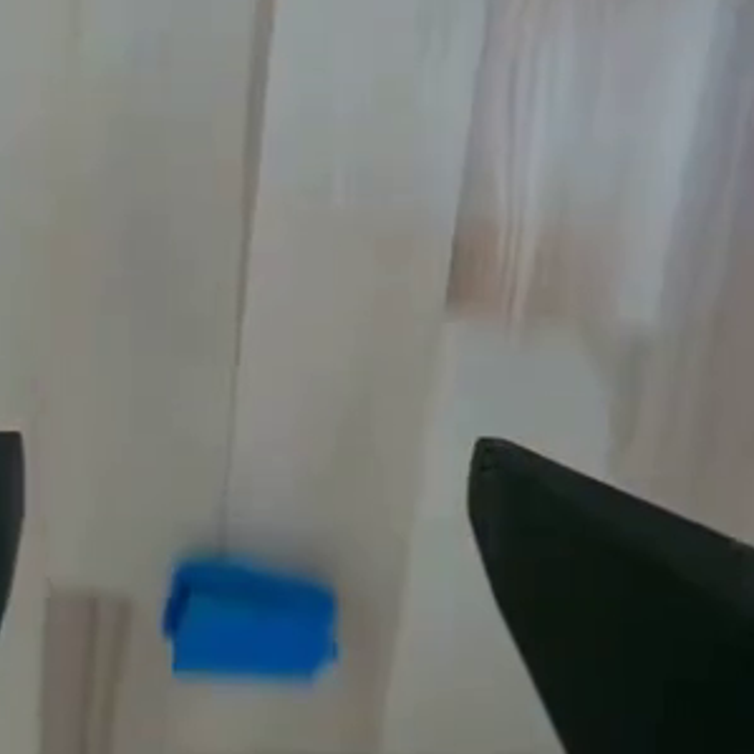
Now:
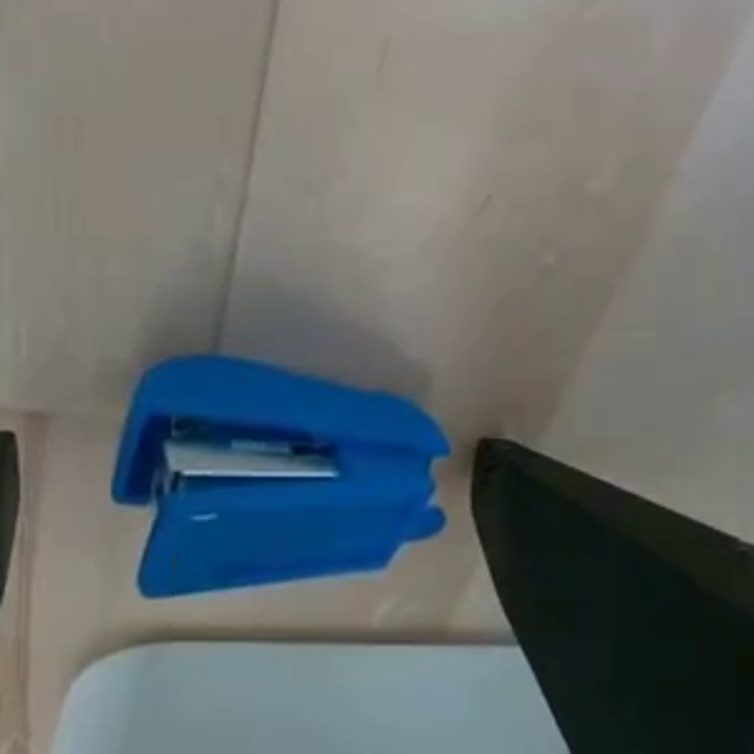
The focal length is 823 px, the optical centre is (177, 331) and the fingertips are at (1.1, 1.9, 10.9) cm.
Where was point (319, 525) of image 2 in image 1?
[269, 639]
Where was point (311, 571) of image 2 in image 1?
[266, 676]
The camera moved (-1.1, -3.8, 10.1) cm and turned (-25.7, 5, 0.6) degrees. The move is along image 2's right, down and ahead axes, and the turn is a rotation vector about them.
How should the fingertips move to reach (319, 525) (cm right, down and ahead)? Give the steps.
Same point in image 1: (269, 639)
Lens distortion: small
Corrected for the turn = (269, 639) rotated by (25.7, -5, -0.6) degrees = (193, 255)
Disparity in y = 255 - 525 = -270 px
Pixels from centre = 255 - 331 = -76 px
Depth = (focal length · move down - pixels from centre · move ahead) / disparity = (823 · (-3.8) - (-76) · 10.1) / (-270) = (-3127.4 - (-767.6)) / (-270) = -2359.8 / (-270) = 8.7 cm
Right of the camera = (x - centre x) · depth / focal length = (319 - 177) · 8.7 / 823 = 1.5 cm
Down from the camera = (y - centre y) · depth / focal length = (525 - 331) · 8.7 / 823 = 2.1 cm
Offset = (right, down, depth) - fingertips = (1.5, 2.1, 8.7) - (1.1, 1.9, 10.9) = (0.4, 0.2, -2.2) cm
Between the fingers? yes
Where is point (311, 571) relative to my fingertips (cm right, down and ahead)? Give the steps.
Same point in image 1: (266, 676)
Lens distortion: small
Corrected for the turn = (266, 676) rotated by (25.7, -5, -0.6) degrees = (190, 287)
Disparity in y = 287 - 571 = -284 px
Pixels from centre = 287 - 331 = -44 px
Depth = (focal length · move down - pixels from centre · move ahead) / disparity = (823 · (-3.8) - (-44) · 10.1) / (-284) = (-3127.4 - (-444.4)) / (-284) = -2683 / (-284) = 9.4 cm
Right of the camera = (x - centre x) · depth / focal length = (311 - 177) · 9.4 / 823 = 1.5 cm
Down from the camera = (y - centre y) · depth / focal length = (571 - 331) · 9.4 / 823 = 2.7 cm
Offset = (right, down, depth) - fingertips = (1.5, 2.7, 9.4) - (1.1, 1.9, 10.9) = (0.4, 0.8, -1.5) cm
Between the fingers? yes
